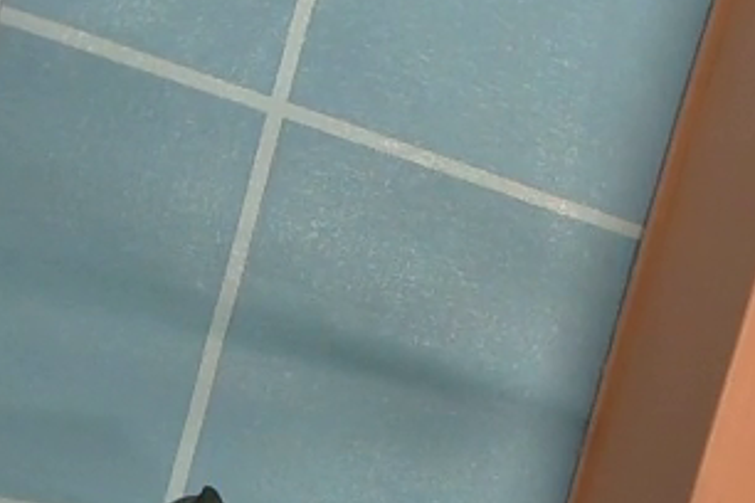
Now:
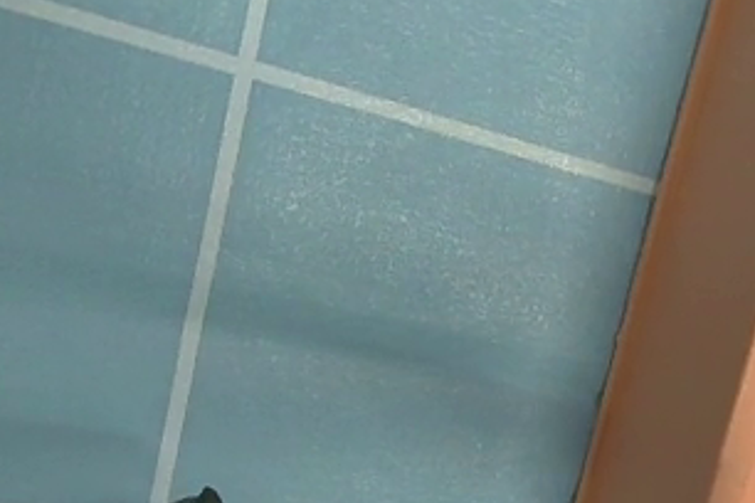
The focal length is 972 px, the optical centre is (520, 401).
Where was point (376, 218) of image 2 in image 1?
[388, 249]
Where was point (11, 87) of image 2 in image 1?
[64, 114]
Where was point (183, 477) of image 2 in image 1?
[196, 481]
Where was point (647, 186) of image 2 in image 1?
[635, 231]
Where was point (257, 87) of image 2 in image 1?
[287, 125]
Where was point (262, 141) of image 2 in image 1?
[289, 174]
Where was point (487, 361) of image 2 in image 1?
[483, 386]
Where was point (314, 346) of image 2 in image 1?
[325, 364]
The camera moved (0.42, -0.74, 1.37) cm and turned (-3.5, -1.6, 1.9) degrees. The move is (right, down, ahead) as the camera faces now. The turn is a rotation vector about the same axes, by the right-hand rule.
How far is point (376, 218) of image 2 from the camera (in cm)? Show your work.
Same point in image 1: (388, 249)
Lens distortion: small
Corrected for the turn = (388, 249) rotated by (3.5, 1.6, -1.9) degrees = (408, 192)
Parallax in x = 408 - 376 = 32 px
Pixels from centre = 408 - 520 = -112 px
Depth = (focal length × move right - pixels from centre × move ahead) / parallax = (972 × 0.42 - (-112) × 1.37) / 32 = (408.24 - (-153.44)) / 32 = 561.68 / 32 = 17.6 cm
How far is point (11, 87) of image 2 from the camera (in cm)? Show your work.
Same point in image 1: (64, 114)
Lens distortion: small
Corrected for the turn = (64, 114) rotated by (3.5, 1.6, -1.9) degrees = (78, 67)
Parallax in x = 78 - 11 = 67 px
Pixels from centre = 78 - 520 = -442 px
Depth = (focal length × move right - pixels from centre × move ahead) / parallax = (972 × 0.42 - (-442) × 1.37) / 67 = (408.24 - (-605.54)) / 67 = 1013.78 / 67 = 15.1 cm
